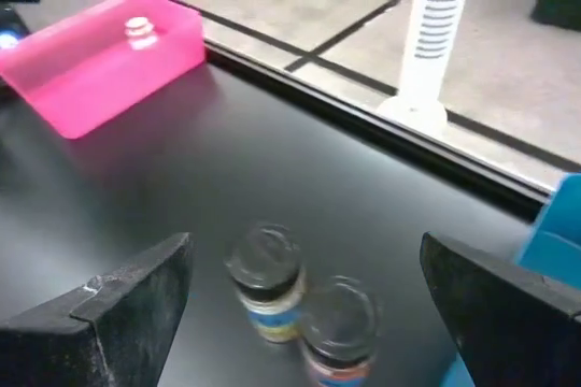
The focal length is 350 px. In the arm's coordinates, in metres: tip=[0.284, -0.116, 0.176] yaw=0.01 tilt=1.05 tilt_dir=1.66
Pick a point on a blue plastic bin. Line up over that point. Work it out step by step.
Blue plastic bin: pixel (575, 252)
Going straight down, the gripper lands at: (324, 336)
Error right in the picture ≈ 0.214 m
Error up in the picture ≈ 0.094 m
Picture right, in the arm's axes = (cos(yaw), sin(yaw)) = (cos(0.01), sin(0.01)) = (1.000, 0.010)
Picture up, in the arm's axes = (-sin(yaw), cos(yaw)) = (-0.010, 1.000)
Move = error right · picture right + error up · picture up = 0.214 · (1.000, 0.010) + 0.094 · (-0.010, 1.000) = (0.213, 0.096) m
Goal = tip + move = (0.284, -0.116) + (0.213, 0.096) = (0.497, -0.020) m
Length of the move = √(0.213² + 0.096²) = 0.234 m
Lined up before the move (within 0.02 m)? 0.234 ≥ 0.02, so no
